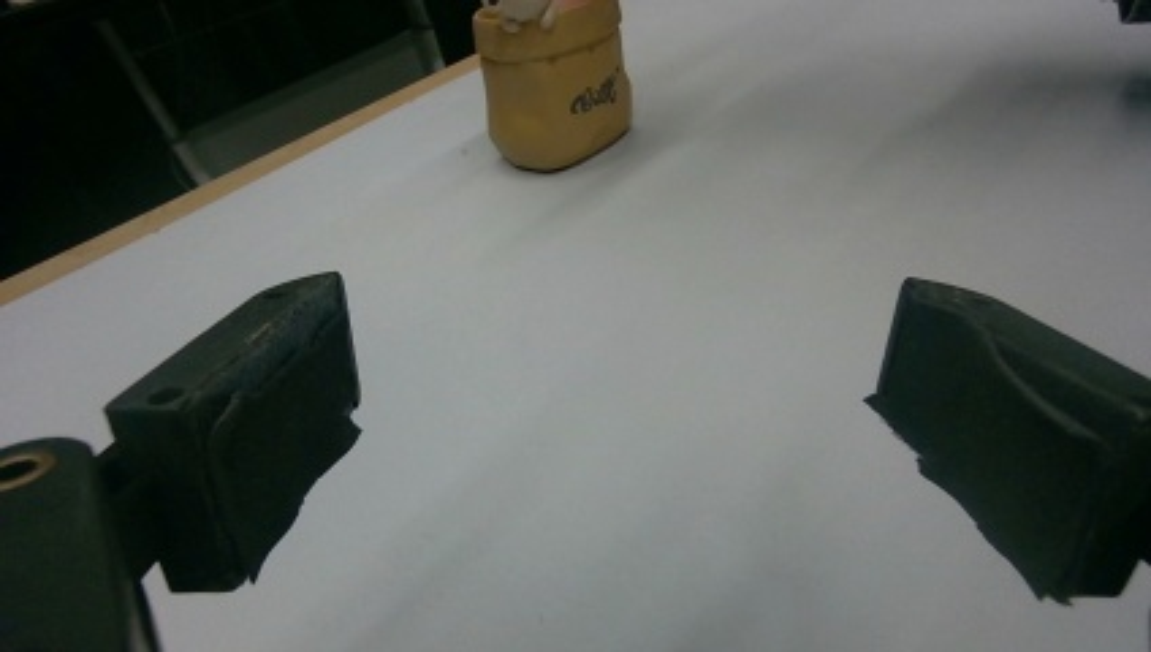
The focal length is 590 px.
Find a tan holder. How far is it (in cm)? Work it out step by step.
Location: (557, 82)
Endpoints: (488, 93), (625, 74)
Span in pixels = sqrt((625 - 488)**2 + (93 - 74)**2) = 138 px
True span ~ 7.5 cm
Distance = focal length * true span / span in pixels = 590 * 7.5 / 138 = 32.1 cm
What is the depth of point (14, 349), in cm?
28.9
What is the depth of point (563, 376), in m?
0.209
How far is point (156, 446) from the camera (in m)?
0.066
